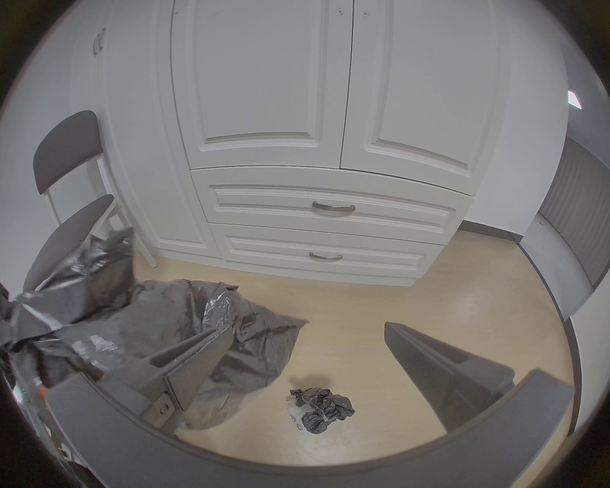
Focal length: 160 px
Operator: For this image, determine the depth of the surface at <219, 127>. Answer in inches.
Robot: 11.9 inches
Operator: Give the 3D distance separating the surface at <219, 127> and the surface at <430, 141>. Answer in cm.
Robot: 47.5 centimetres
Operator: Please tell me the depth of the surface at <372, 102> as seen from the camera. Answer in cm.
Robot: 24.6 centimetres
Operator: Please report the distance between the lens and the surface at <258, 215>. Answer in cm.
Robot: 46.0 centimetres
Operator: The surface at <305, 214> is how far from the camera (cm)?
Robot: 44.5 centimetres
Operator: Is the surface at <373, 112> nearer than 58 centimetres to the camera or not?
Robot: yes
